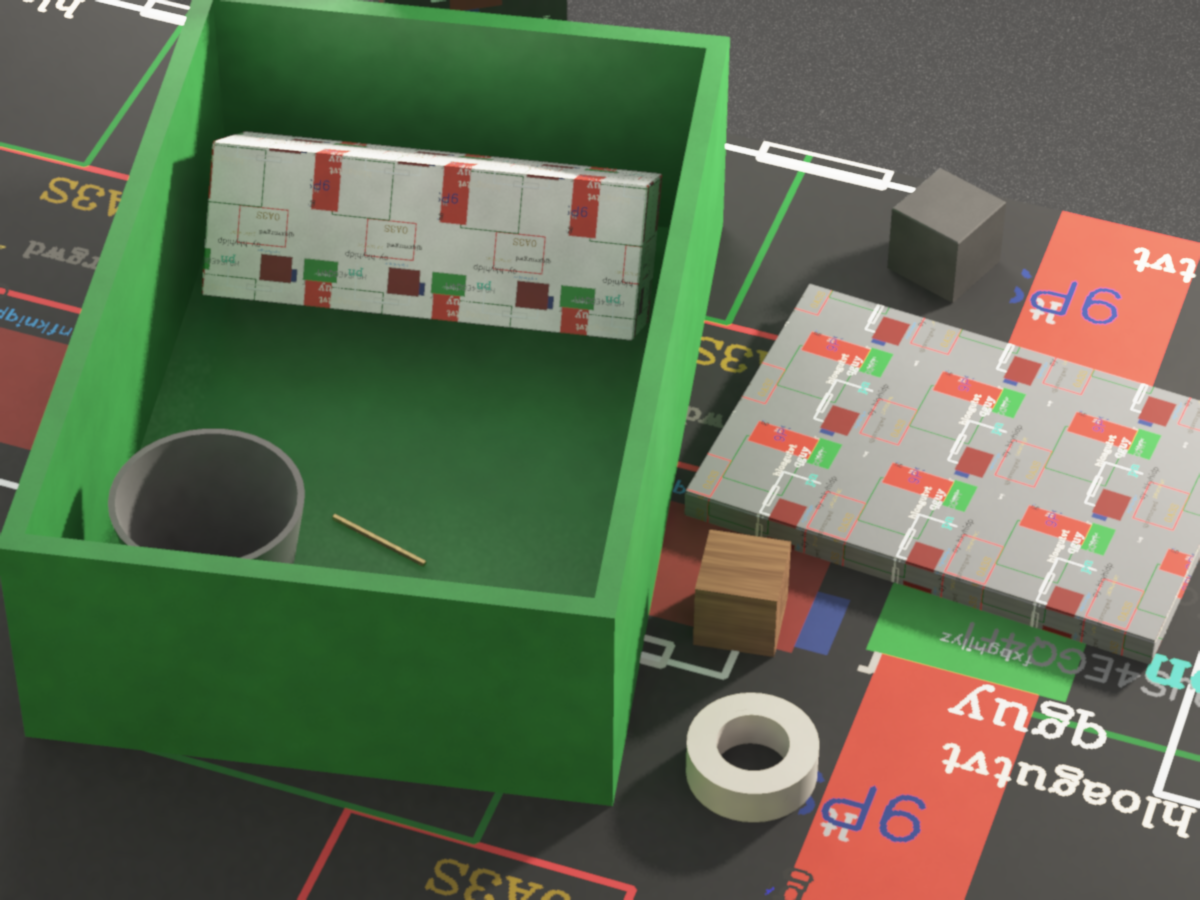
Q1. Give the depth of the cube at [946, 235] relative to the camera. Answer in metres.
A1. 1.85m

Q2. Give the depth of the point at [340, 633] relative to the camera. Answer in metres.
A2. 1.60m

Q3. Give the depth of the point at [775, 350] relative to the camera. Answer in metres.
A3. 1.83m

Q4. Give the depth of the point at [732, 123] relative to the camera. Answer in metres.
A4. 3.29m

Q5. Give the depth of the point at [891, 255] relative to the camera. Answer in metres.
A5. 1.88m

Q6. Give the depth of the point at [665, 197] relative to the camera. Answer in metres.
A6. 1.90m

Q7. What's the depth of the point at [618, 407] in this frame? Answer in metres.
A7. 1.82m

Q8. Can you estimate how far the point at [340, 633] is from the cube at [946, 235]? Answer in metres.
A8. 0.42m

